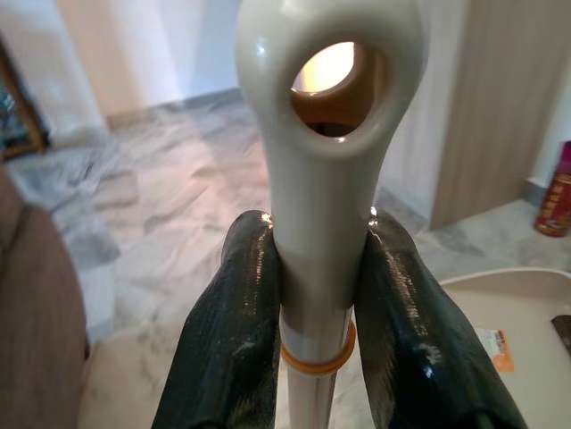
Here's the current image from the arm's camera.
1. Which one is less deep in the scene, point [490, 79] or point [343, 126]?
Point [343, 126]
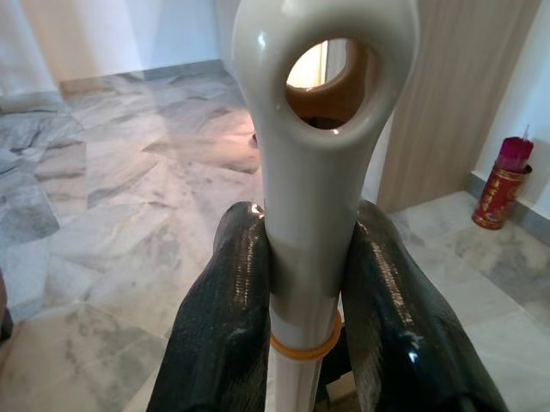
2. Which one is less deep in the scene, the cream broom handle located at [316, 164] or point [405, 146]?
The cream broom handle located at [316, 164]
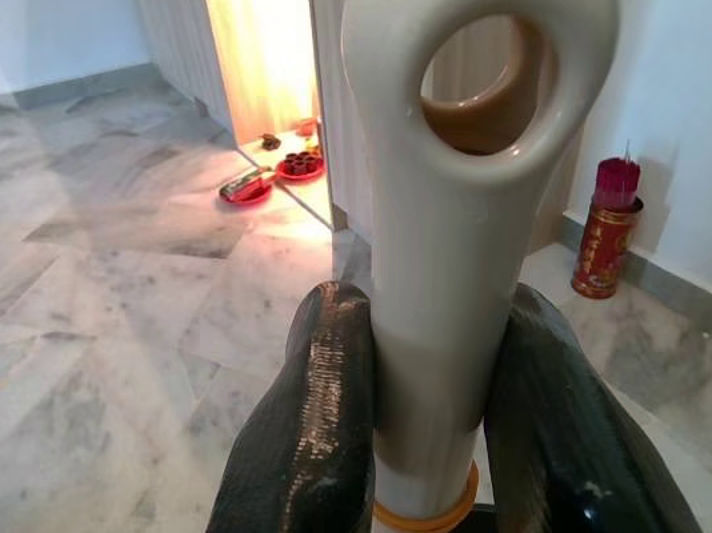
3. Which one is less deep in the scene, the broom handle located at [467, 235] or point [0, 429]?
The broom handle located at [467, 235]
